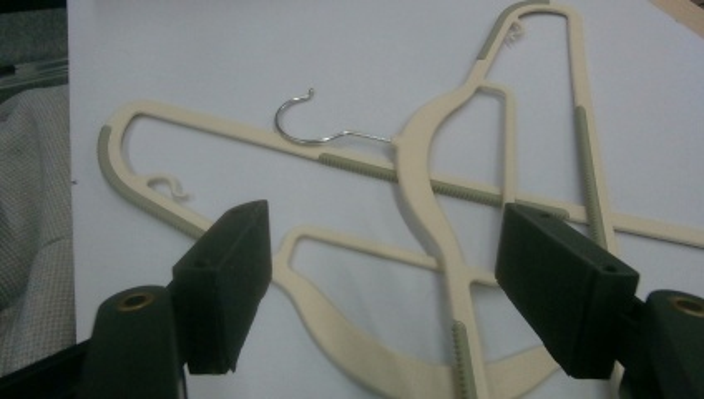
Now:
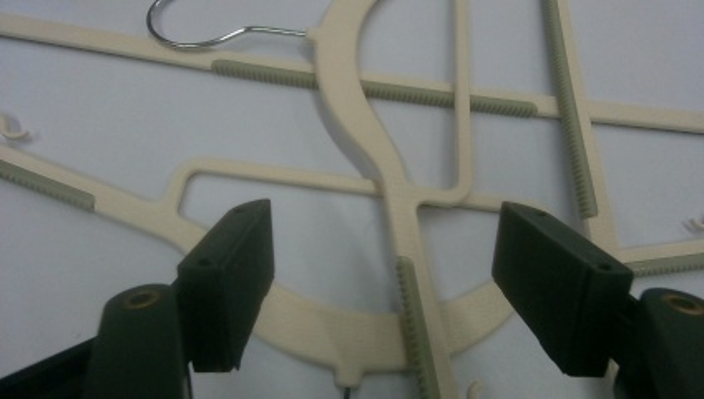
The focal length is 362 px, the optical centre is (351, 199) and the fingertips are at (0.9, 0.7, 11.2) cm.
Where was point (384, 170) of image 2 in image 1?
[444, 250]
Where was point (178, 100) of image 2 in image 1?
[293, 181]
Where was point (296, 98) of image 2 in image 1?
[379, 188]
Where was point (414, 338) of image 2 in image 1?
[464, 386]
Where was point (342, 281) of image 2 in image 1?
[408, 335]
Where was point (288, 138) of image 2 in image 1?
[372, 218]
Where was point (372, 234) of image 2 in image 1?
[432, 301]
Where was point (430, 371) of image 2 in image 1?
out of view
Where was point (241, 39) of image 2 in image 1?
[342, 139]
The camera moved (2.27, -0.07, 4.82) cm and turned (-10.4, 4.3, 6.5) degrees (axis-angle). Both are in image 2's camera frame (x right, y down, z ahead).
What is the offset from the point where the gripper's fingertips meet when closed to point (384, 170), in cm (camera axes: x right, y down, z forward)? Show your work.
Match in image 1: (444, 250)
Lens distortion: small
Without the rotation = (444, 250) rotated by (10.4, -4.3, -6.5) degrees = (416, 175)
Parallax in x = 416 - 384 = 32 px
Pixels from centre = 416 - 351 = 65 px
Depth = (focal length × move right - pixels from centre × move ahead) / parallax = (362 × 2.27 - 65 × 4.82) / 32 = (821.74 - 313.3) / 32 = 508.44 / 32 = 15.9 cm
Right of the camera = (x - centre x) × depth / focal length = (384 - 351) × 15.9 / 362 = 1.4 cm
Down from the camera = (y - centre y) × depth / focal length = (170 - 199) × 15.9 / 362 = -1.3 cm
Offset = (right, down, depth) - fingertips = (1.4, -1.3, 15.9) - (0.9, 0.7, 11.2) = (0.5, -2.0, 4.7) cm
Is that point where the fingertips would close? no
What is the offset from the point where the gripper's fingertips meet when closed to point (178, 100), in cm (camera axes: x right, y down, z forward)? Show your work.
Match in image 1: (293, 181)
Lens distortion: small
Without the rotation = (293, 181) rotated by (10.4, -4.3, -6.5) degrees = (257, 122)
Parallax in x = 257 - 178 = 79 px
Pixels from centre = 257 - 351 = -94 px
Depth = (focal length × move right - pixels from centre × move ahead) / parallax = (362 × 2.27 - (-94) × 4.82) / 79 = (821.74 - (-453.08)) / 79 = 1274.82 / 79 = 16.1 cm
Right of the camera = (x - centre x) × depth / focal length = (178 - 351) × 16.1 / 362 = -7.7 cm
Down from the camera = (y - centre y) × depth / focal length = (100 - 199) × 16.1 / 362 = -4.4 cm
Offset = (right, down, depth) - fingertips = (-7.7, -4.4, 16.1) - (0.9, 0.7, 11.2) = (-8.6, -5.1, 4.9) cm
Is that point where the fingertips would close? no
